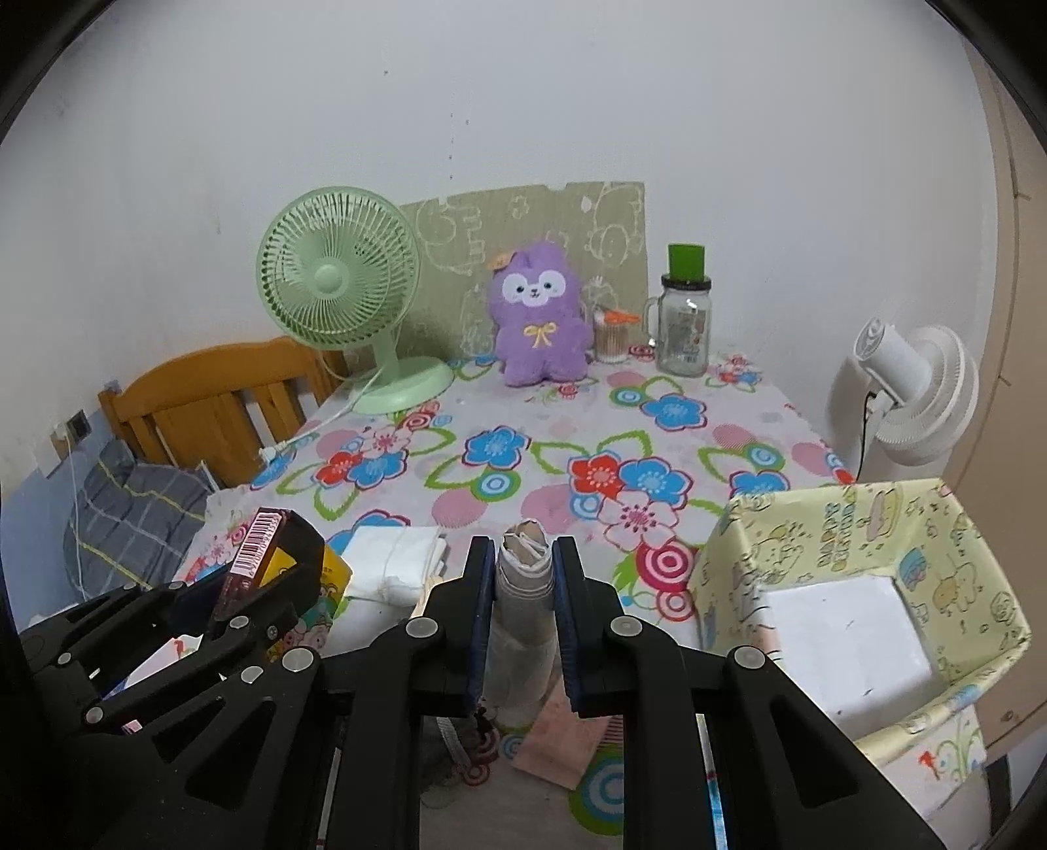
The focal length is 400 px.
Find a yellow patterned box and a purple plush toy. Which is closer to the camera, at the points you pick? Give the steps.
Yellow patterned box: at (851, 523), depth ≈ 19.4 cm
Purple plush toy: at (537, 314), depth ≈ 53.7 cm
Depths: 19.4 < 53.7
Closer to the camera: yellow patterned box
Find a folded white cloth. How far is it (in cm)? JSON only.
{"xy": [392, 561], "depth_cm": 28.8}
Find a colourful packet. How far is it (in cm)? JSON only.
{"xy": [321, 601], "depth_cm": 14.9}
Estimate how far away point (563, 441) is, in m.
0.446
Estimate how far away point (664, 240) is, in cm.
56.8
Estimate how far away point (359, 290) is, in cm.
42.7
